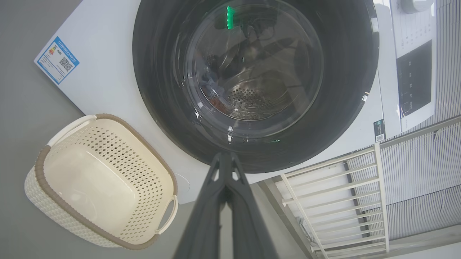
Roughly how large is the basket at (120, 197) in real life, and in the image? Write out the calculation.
Actual size ≈ 28.2 cm
Edges: (51, 138), (161, 233)
Size in pixels = sqrt((161 - 51)^2 + (233 - 138)^2) = 145 px
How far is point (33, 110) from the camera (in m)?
0.36
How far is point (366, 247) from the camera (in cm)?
123.6
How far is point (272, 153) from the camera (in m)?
0.42
